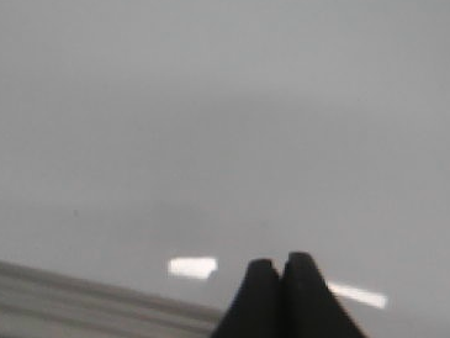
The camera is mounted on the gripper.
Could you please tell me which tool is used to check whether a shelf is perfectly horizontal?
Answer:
A spirit level.
What's the straight-line gap from fingertip to the point at (316, 101), in millimeters? No need to be exact. Say it as you would aloud.
Answer:
sixty-five millimetres
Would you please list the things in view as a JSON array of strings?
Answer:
["plain grey surface", "dark two-pronged shape, probably the gripper", "bright white patch left of the dark shape", "bright white streak right of the dark shape", "greyish bands in the lower left"]
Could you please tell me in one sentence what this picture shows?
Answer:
It is a blurry view of a plain, pale grey surface with two bright white patches, a dark two-pronged shape at the bottom edge that is probably the gripper, and greyish bands in the lower left.
